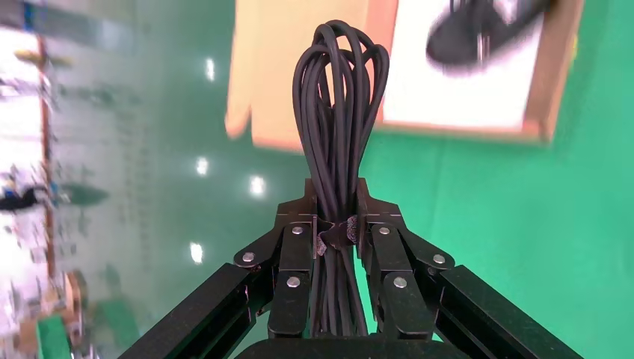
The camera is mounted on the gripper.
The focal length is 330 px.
The spot at pixel (255, 16) sits deeper in the scene than the spot at pixel (595, 305), by 18.0 cm.
The spot at pixel (361, 111) and the spot at pixel (255, 16) sit about 37.1 cm from each other.
The depth of the spot at pixel (361, 111) is 14.6 cm.
A string stretched from the spot at pixel (601, 251) to the spot at pixel (240, 333) would measure 29.5 cm.
The spot at pixel (593, 227) lies at a distance from the spot at pixel (595, 305) of about 6.4 cm.
Comparing how far the spot at pixel (383, 28) and the spot at pixel (601, 251) are from the camera, the farther is the spot at pixel (383, 28).
